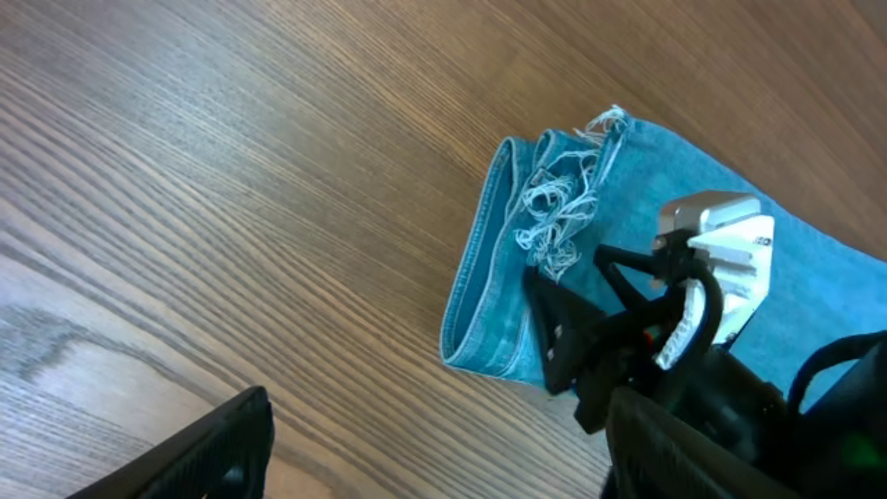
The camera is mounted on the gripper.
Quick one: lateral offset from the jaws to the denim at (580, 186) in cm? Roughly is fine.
Right by 9 cm
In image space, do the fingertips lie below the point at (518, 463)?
No
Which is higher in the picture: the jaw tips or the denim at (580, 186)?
The denim at (580, 186)
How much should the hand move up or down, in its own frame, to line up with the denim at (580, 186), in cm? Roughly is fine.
Down by 2 cm
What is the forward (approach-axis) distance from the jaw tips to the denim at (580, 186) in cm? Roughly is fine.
About 22 cm
